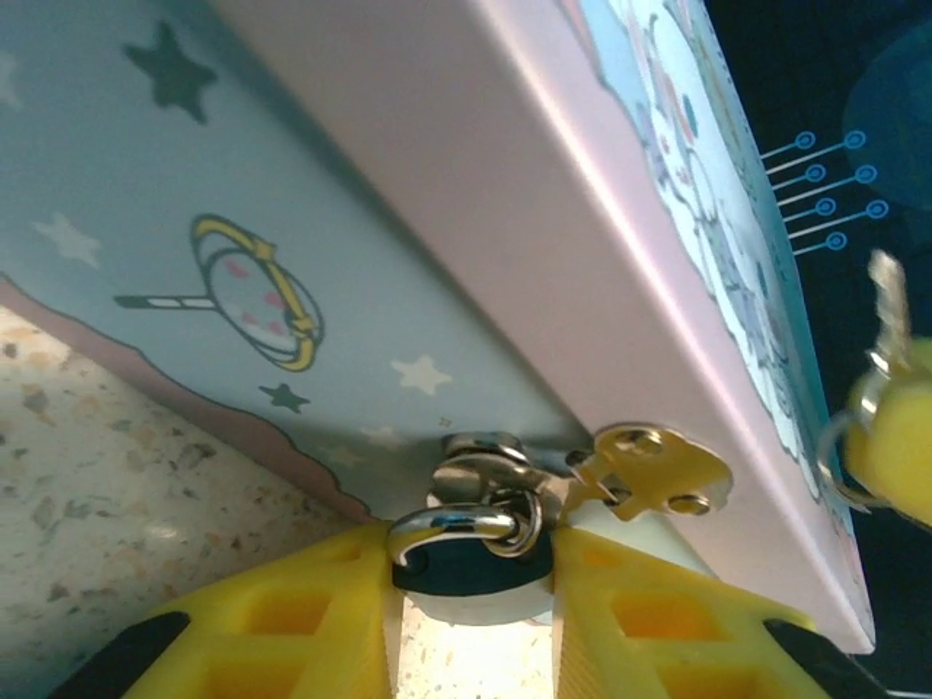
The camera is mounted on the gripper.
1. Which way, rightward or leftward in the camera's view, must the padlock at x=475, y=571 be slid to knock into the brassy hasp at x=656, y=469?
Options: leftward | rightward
rightward
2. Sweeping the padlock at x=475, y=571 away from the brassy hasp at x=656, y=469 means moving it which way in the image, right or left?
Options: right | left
left
